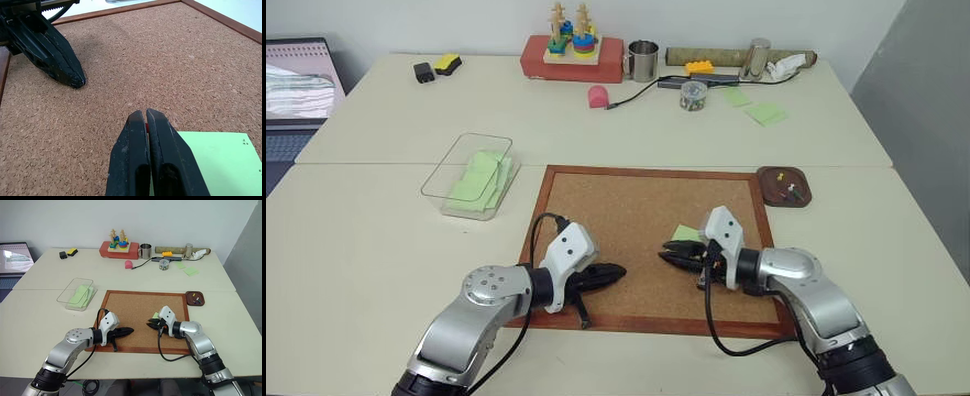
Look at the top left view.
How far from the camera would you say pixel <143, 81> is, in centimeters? 14.0 centimeters.
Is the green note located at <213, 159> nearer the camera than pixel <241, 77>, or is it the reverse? The green note located at <213, 159>.
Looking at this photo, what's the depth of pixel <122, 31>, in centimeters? 20.2 centimeters.
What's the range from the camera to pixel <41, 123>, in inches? 4.5 inches.
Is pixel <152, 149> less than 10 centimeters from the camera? Yes.
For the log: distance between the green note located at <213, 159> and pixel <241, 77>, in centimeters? 8.7 centimeters.
